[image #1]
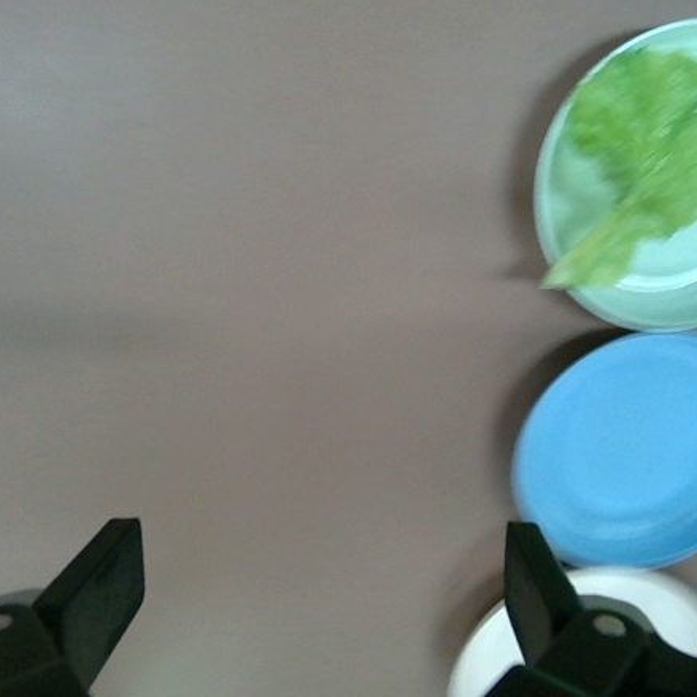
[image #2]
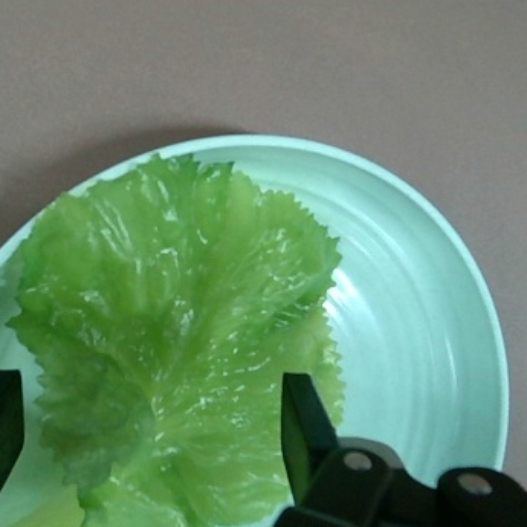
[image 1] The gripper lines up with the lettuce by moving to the right.
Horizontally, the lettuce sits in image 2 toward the left.
